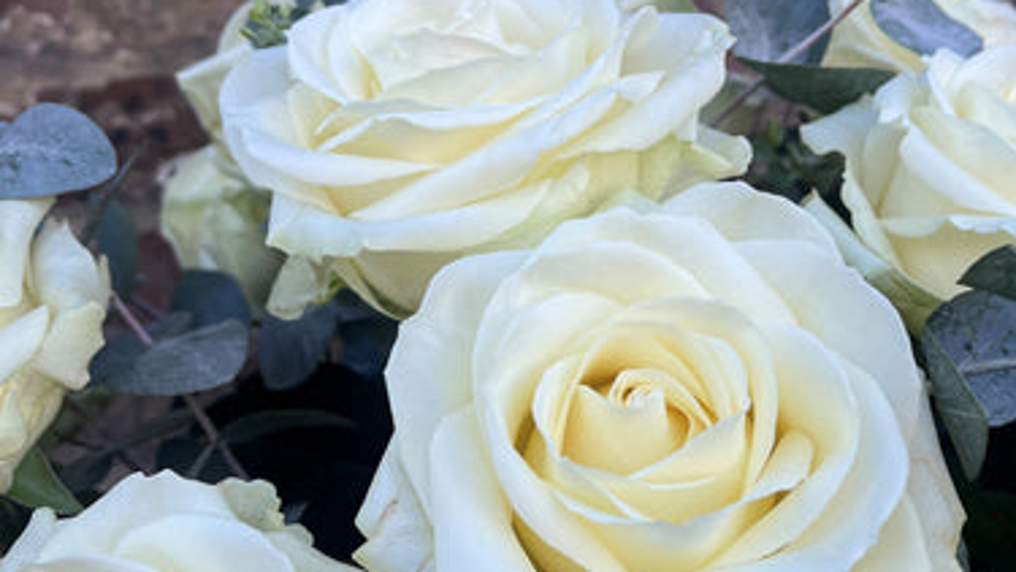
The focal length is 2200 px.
Depth comparison between the eucalyptus leaf near 172,359 and the cream-colored rose near 667,467: which is farther? Format: JSON
Answer:
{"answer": "eucalyptus leaf"}
Depth comparison between the surface at 589,294 and the eucalyptus stem near 188,399: which is farther? Format: JSON
Answer:
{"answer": "eucalyptus stem near 188,399"}
Depth comparison between the surface at 33,150 and the surface at 827,375: which is farther? Format: JSON
Answer:
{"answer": "surface at 33,150"}
How far away from the viewer does the surface at 226,551 sit (millimeters)? Format: JSON
Answer:
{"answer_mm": 357}
need distance the eucalyptus leaf near 172,359 to the eucalyptus stem near 188,399
I need it in millimeters. Format: JSON
Answer:
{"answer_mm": 32}
What's the spatial distance between the cream-colored rose near 667,467 and the surface at 33,150 (millimeters)? Format: JSON
Answer:
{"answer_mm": 144}
